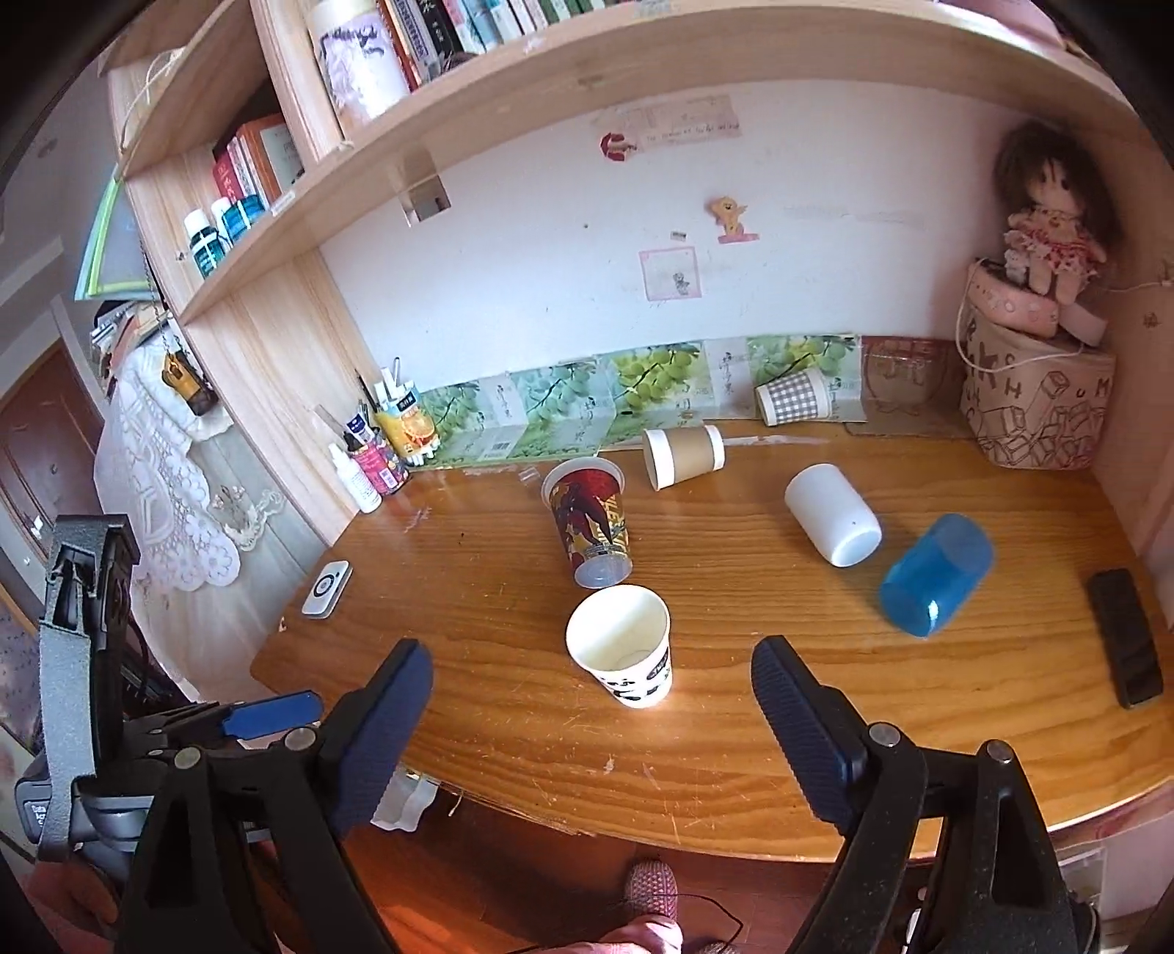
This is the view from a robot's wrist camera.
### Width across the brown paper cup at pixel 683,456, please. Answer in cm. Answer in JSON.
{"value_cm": 5.8}

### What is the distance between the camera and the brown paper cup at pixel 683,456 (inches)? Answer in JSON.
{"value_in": 18.9}

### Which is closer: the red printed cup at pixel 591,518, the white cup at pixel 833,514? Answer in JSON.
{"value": "white cup"}

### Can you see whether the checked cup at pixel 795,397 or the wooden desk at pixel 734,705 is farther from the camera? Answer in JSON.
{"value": "checked cup"}

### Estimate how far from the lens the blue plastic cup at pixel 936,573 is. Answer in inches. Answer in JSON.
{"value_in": 10.8}

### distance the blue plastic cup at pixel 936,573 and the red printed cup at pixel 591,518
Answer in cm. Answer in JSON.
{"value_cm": 30.6}

